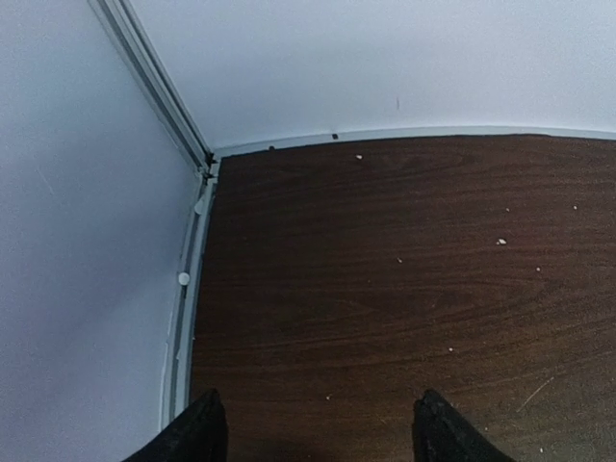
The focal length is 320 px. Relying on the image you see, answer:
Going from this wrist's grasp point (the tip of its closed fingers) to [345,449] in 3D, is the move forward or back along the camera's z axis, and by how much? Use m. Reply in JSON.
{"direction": "forward", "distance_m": 0.170}

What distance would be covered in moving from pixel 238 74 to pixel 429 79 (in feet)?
0.819

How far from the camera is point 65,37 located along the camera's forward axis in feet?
0.661

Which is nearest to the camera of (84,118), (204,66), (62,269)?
(62,269)

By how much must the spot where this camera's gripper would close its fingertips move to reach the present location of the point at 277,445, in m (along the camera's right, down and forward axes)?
(-0.039, 0.147, 0.180)

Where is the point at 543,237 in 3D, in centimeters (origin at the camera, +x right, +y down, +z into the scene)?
(27.7, -0.4, 33.1)

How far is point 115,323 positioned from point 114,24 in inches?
13.01

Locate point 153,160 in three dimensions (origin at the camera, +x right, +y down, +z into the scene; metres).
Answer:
(-0.208, -0.102, 0.369)

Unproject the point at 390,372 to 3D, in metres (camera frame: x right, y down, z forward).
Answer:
(0.071, 0.129, 0.293)

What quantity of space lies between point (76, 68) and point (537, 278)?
534 millimetres

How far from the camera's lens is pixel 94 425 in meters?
0.217

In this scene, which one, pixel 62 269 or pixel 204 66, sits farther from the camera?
pixel 204 66

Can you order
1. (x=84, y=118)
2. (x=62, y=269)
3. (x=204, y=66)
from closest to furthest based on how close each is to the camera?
(x=62, y=269) → (x=84, y=118) → (x=204, y=66)

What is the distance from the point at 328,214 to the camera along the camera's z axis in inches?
15.33

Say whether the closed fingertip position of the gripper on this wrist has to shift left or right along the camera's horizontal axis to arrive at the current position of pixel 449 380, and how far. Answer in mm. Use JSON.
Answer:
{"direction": "right", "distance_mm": 128}

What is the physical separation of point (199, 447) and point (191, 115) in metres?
0.452

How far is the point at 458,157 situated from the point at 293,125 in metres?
0.239

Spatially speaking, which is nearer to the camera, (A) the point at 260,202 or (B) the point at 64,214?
(B) the point at 64,214

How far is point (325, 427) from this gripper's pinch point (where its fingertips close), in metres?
0.223

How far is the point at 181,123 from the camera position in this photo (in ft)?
1.366

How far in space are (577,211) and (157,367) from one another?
1.855 feet

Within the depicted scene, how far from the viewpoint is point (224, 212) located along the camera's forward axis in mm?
415

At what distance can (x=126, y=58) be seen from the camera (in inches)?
11.76

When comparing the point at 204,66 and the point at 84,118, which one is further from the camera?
the point at 204,66

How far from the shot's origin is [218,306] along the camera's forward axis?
35.2 cm

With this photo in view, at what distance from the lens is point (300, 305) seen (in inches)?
13.40

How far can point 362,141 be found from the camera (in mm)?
440
